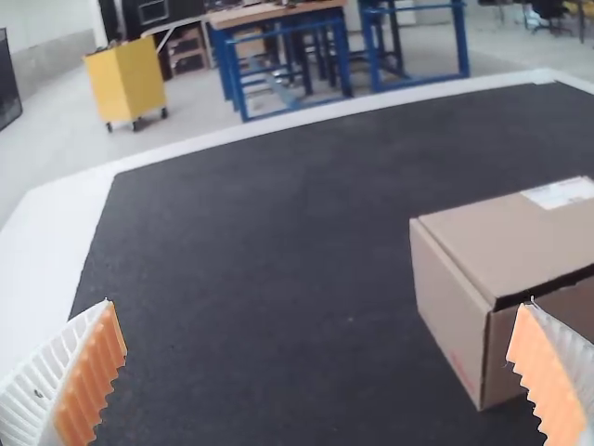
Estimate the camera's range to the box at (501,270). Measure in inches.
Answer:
approximately 11.8 inches
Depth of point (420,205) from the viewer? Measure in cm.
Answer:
approximately 60.3 centimetres
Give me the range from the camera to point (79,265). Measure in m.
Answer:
approximately 0.617 metres
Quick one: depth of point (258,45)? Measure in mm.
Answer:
approximately 5619 millimetres
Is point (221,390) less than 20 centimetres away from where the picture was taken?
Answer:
no
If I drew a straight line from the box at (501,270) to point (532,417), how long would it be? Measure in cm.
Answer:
approximately 10.7 centimetres
